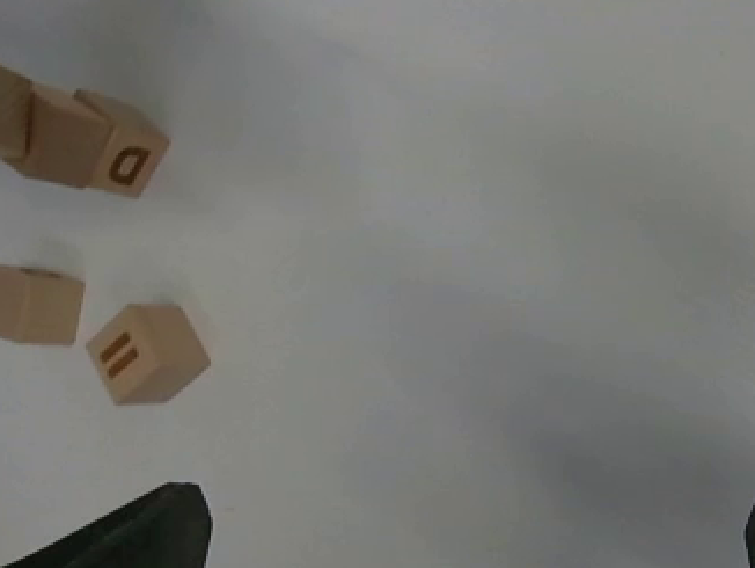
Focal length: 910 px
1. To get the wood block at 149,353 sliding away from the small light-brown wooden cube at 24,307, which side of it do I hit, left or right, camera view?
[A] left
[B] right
A
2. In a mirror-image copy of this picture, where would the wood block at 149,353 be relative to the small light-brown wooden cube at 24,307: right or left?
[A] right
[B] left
B
